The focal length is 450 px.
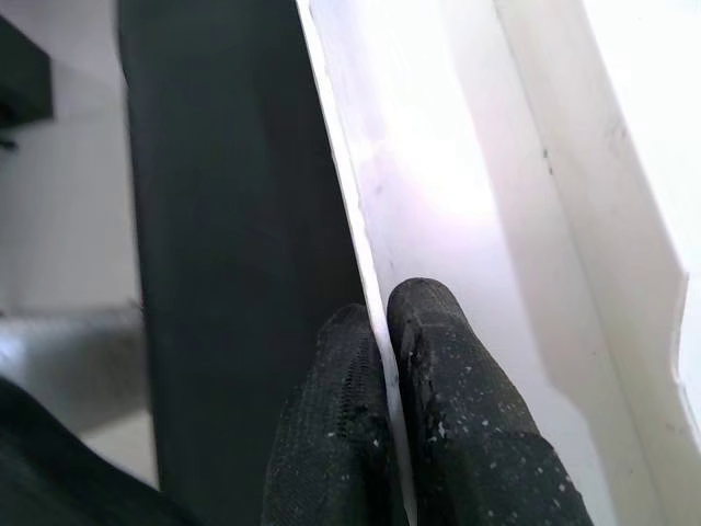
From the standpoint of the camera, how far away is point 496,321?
0.149 metres

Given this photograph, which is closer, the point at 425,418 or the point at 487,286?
the point at 425,418

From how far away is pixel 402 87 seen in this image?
0.567ft

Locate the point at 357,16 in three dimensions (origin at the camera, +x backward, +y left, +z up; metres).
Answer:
(-0.179, -0.004, 0.097)

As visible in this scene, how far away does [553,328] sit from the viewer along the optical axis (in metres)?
0.148

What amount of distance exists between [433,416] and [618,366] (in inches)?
4.34

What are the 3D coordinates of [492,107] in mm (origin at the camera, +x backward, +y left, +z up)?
(-169, -55, 57)

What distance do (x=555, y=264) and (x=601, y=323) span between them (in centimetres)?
2.4

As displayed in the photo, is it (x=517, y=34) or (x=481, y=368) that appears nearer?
(x=481, y=368)

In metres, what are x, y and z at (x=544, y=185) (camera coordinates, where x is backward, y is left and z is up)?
(-0.161, -0.072, 0.026)

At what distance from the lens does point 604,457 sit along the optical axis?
133 millimetres

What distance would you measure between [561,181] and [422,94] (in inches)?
2.41

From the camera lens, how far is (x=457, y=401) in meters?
0.061

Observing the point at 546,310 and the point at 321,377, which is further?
the point at 546,310

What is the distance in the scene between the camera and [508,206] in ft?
0.527

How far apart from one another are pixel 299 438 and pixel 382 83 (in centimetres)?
14.8

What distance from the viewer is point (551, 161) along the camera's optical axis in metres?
0.162

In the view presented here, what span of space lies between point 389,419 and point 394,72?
14.4 centimetres

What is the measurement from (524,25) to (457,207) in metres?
0.077

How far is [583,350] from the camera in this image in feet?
0.475

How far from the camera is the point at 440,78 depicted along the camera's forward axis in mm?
172
